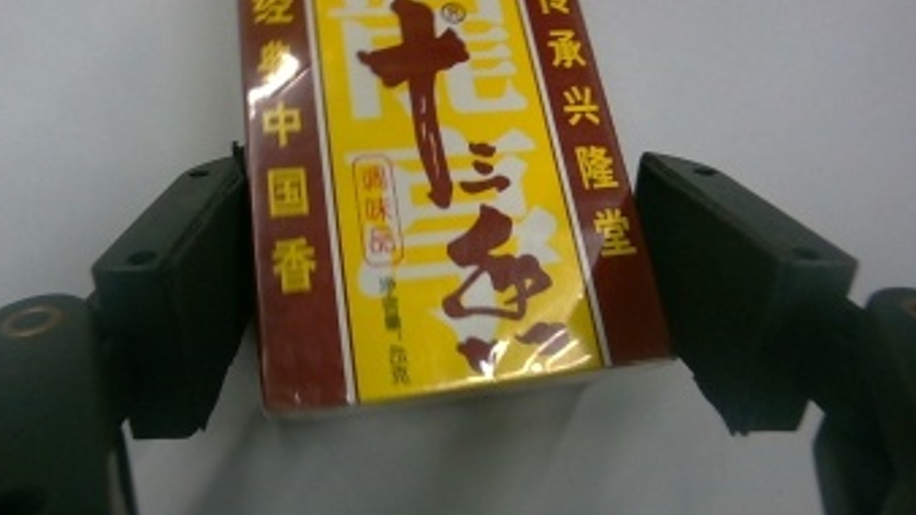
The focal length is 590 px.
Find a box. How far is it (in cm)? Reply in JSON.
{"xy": [453, 272], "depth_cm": 7.6}
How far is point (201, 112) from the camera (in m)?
0.111
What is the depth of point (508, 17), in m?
0.097
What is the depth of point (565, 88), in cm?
9.2
